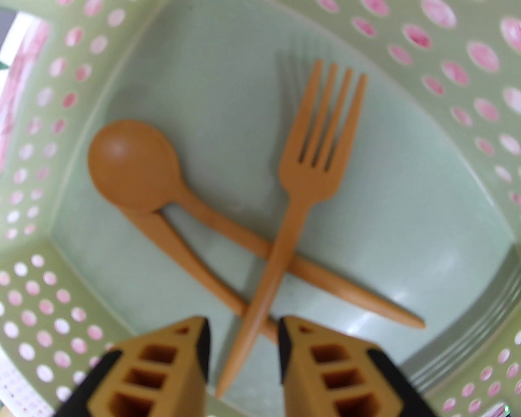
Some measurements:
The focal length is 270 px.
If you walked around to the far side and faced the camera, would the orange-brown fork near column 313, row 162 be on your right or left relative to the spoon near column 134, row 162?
Left
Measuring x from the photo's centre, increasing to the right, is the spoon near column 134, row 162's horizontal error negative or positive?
Negative
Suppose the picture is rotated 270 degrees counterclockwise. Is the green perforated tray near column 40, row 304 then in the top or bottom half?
Top
